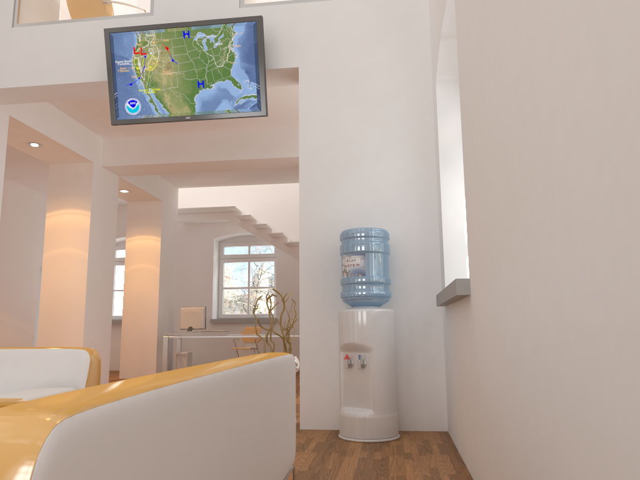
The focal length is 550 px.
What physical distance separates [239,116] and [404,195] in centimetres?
155

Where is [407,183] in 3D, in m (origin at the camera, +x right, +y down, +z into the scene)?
(0.70, -0.46, 4.48)

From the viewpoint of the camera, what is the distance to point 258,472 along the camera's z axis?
1718 mm

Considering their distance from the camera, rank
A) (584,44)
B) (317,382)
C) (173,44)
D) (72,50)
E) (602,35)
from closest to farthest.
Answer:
(602,35), (584,44), (317,382), (173,44), (72,50)

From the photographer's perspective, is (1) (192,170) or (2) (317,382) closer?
(2) (317,382)

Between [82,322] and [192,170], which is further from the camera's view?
[192,170]

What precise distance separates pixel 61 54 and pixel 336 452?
4.25 meters

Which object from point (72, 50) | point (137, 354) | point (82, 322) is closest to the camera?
point (72, 50)

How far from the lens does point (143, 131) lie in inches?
291

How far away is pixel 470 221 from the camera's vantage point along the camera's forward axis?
2.62 m

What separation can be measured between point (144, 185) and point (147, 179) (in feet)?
0.57

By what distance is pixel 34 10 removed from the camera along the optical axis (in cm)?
524

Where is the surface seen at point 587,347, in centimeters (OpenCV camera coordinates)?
(52, 21, 108)

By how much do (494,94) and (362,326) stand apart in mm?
2256

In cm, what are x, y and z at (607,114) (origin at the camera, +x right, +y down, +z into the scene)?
(49, -21, 95)

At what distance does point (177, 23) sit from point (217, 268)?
23.9 feet

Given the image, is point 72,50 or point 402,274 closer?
point 402,274

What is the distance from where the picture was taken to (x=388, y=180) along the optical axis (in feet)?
14.8

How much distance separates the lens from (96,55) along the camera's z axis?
5.04 meters

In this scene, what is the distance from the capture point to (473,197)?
8.25 ft

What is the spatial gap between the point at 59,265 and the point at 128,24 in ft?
11.6

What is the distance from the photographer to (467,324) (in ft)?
9.31

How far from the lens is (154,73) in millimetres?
4754
